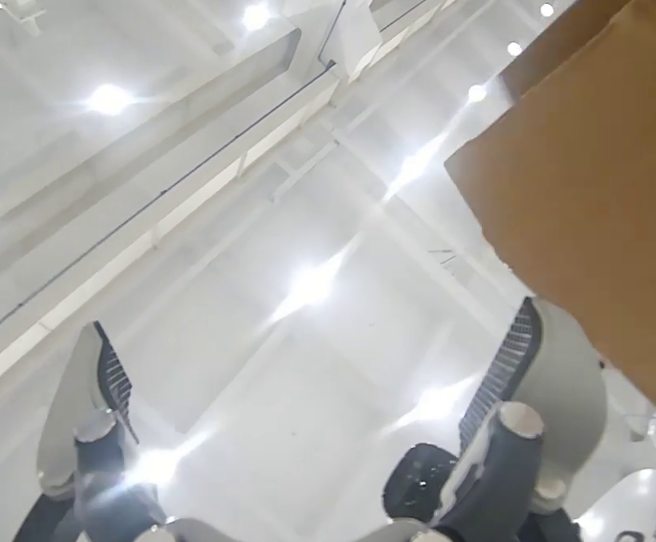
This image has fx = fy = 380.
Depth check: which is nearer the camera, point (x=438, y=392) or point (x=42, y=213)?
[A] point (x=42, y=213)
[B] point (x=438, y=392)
[A] point (x=42, y=213)
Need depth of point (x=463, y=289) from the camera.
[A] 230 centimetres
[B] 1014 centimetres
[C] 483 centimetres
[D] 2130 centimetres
[C] 483 centimetres
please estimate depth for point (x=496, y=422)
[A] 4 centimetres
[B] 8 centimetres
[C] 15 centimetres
[B] 8 centimetres
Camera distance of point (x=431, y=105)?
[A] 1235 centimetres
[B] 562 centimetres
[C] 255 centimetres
[B] 562 centimetres
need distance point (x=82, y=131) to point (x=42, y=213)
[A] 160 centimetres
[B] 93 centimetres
[B] 93 centimetres
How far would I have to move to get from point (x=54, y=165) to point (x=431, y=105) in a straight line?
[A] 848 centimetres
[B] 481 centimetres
[B] 481 centimetres
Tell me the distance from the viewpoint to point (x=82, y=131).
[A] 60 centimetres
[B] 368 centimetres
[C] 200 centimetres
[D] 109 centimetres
[B] 368 centimetres
